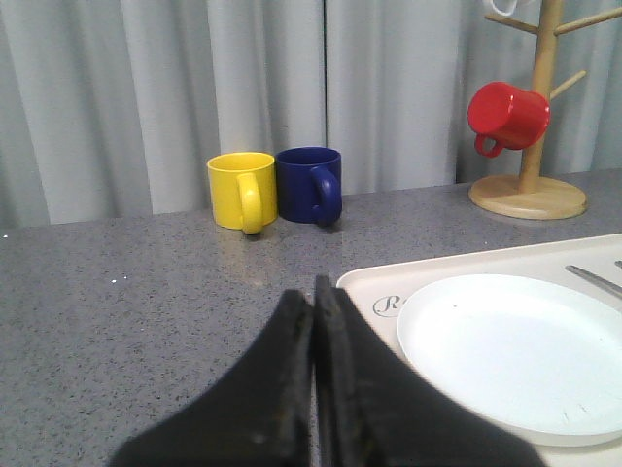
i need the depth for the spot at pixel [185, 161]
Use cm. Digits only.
66.8

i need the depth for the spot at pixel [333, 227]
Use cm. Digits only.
61.7

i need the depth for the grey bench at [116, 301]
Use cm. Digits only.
47.2

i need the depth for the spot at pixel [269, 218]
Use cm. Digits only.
62.9

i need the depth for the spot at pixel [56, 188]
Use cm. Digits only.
64.3

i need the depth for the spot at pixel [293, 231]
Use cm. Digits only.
60.9

